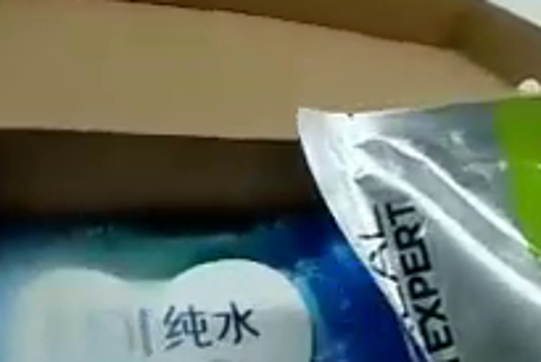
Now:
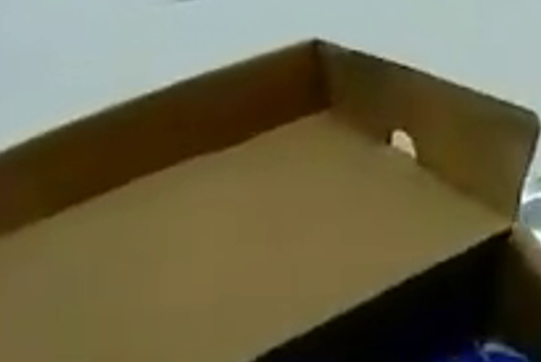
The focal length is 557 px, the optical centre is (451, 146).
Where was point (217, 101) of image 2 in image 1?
[388, 0]
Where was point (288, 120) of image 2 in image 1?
[426, 44]
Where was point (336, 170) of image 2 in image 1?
[474, 86]
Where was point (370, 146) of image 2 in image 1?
[497, 84]
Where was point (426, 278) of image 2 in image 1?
out of view
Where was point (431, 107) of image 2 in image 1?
out of view
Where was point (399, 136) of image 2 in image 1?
[530, 83]
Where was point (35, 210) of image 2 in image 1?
out of view
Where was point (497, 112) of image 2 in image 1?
out of view
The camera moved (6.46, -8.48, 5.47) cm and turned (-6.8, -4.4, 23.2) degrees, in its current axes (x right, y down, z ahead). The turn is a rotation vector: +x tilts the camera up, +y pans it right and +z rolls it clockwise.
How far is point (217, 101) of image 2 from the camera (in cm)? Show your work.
Match in image 1: (388, 0)
Lens distortion: too large to triangulate
Depth by eye ≈ 26.1 cm
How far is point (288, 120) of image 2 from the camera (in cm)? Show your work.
Match in image 1: (426, 44)
Lens distortion: small
Corrected for the turn = (426, 44) rotated by (6.8, 4.4, -23.2) degrees = (415, -14)
Disparity in y = -14 − 120 = -134 px
Pixels from centre = -14 − 146 = -160 px
Depth = (focal length × move down − pixels from centre × move ahead) ÷ disparity = (557 × (-8.48) − (-160) × 5.47) ÷ (-134) = (-4723.36 − (-875.2)) ÷ (-134) = -3848.16 ÷ (-134) = 28.7 cm
